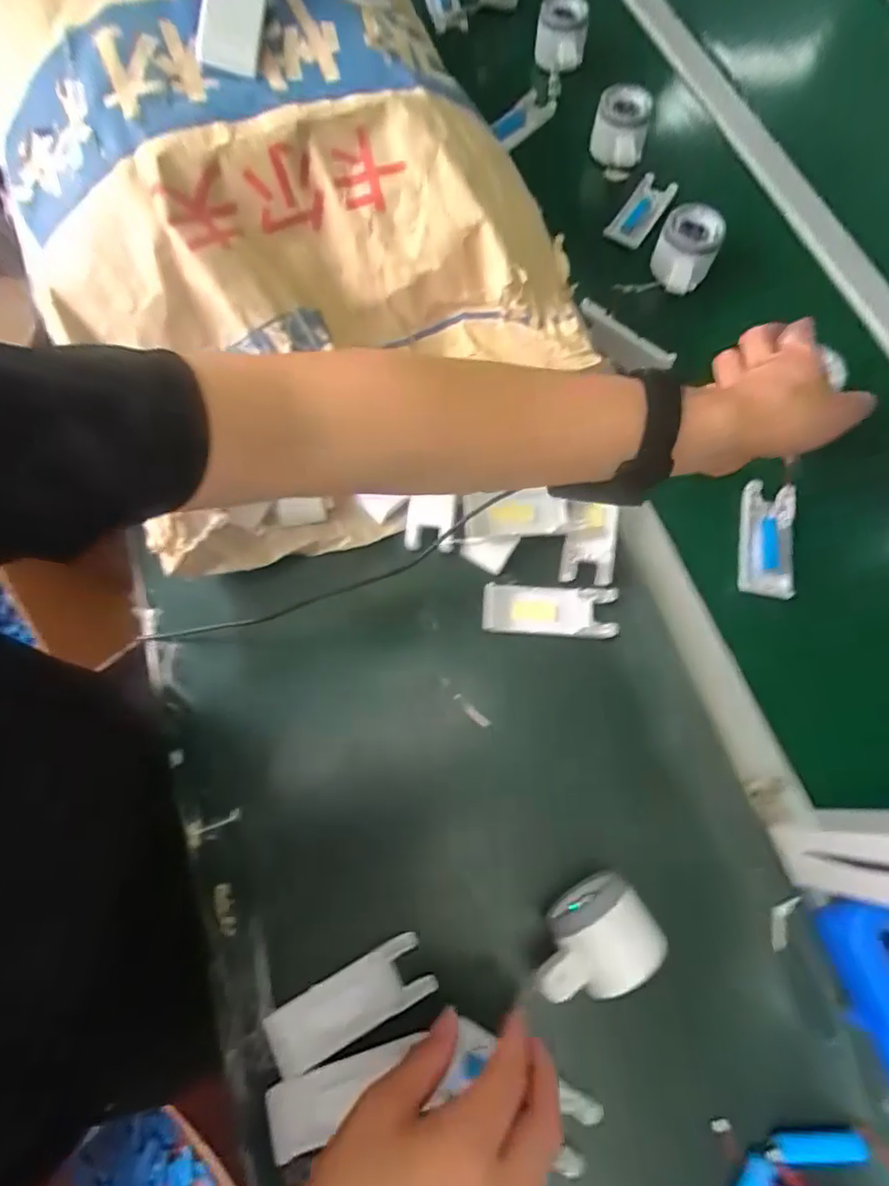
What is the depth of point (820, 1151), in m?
0.360
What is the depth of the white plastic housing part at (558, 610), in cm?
48.0
